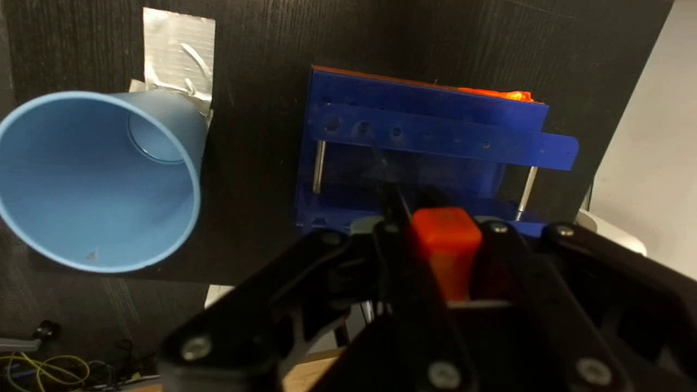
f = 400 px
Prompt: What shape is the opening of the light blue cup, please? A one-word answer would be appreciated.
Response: Round

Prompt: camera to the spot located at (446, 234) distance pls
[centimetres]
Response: 12.4

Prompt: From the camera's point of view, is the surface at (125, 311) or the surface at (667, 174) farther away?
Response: surface at (125, 311)

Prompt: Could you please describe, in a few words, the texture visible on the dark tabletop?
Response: Fine streaks like wood grain

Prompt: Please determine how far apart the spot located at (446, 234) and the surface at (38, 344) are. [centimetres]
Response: 169.7

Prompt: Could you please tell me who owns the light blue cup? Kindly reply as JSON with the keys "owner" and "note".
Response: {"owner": null, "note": "Sorry, the photo can't show who owns the cup."}

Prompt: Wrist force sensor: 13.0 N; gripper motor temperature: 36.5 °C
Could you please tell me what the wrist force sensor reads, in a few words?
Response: It reads 13.0 N

